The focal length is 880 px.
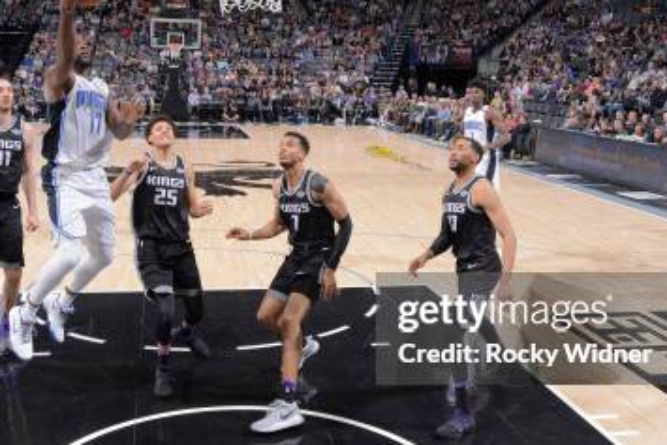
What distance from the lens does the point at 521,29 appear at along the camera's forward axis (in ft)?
119

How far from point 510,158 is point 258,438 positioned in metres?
16.2

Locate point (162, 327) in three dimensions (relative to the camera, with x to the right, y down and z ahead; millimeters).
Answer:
(-1091, 671, 5589)

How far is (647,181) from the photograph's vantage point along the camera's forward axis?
50.0 ft

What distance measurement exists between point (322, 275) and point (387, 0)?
3608 cm

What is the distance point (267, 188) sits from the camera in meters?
14.9

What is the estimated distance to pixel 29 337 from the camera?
5.99 metres

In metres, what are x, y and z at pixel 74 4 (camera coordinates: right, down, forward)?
(-1.39, -1.17, 4.64)

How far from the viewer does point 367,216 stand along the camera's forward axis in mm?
12565

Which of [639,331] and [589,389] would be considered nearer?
[589,389]

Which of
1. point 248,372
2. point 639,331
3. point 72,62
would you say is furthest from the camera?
point 639,331

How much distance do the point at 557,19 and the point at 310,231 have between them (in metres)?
32.4

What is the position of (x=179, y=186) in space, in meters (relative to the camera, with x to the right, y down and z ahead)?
(-1.02, -0.24, 5.77)

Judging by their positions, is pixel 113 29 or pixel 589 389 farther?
pixel 113 29

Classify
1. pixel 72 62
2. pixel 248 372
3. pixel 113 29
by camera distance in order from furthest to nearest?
pixel 113 29 → pixel 248 372 → pixel 72 62

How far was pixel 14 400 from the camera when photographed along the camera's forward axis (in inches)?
211

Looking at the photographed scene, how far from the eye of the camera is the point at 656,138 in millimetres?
16084

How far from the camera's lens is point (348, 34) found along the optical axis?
36856 mm

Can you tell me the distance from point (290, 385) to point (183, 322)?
6.96 feet

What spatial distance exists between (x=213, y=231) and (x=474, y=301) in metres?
6.49

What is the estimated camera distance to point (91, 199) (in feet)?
19.0

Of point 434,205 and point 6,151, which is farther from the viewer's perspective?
point 434,205

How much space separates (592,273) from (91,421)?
5.91 meters
